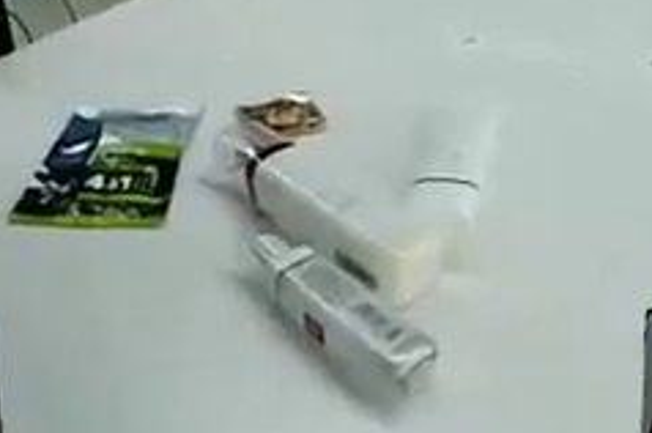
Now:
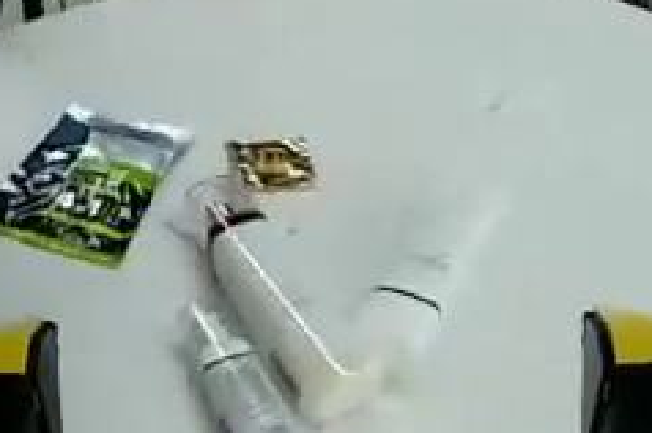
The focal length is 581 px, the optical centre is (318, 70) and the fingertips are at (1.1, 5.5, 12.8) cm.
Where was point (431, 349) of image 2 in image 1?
[481, 219]
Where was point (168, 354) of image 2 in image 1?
[229, 282]
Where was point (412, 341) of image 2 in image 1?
[463, 213]
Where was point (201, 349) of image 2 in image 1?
[265, 265]
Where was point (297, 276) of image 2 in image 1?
[338, 185]
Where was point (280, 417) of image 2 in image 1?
[365, 300]
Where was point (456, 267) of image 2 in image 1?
[474, 164]
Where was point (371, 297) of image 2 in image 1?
[414, 187]
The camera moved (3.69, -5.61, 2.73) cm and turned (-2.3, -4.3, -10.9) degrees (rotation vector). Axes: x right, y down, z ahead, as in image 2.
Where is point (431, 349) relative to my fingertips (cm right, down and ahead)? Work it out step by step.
Same point in image 1: (481, 219)
Lens distortion: too large to triangulate
Depth by eye ≈ 29.9 cm
Right of the camera ≈ 6.5 cm
Down from the camera ≈ 15.9 cm
From the fingertips = (right, down, depth) − fingertips = (6.5, 15.9, 29.9) − (1.1, 5.5, 12.8) = (5.4, 10.4, 17.1) cm
Between the fingers? no
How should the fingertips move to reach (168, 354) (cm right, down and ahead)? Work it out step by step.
Same point in image 1: (229, 282)
Lens distortion: too large to triangulate
Depth by eye ≈ 27.9 cm
Right of the camera ≈ -8.1 cm
Down from the camera ≈ 15.3 cm
From the fingertips = (right, down, depth) − fingertips = (-8.1, 15.3, 27.9) − (1.1, 5.5, 12.8) = (-9.2, 9.8, 15.1) cm
Between the fingers? no
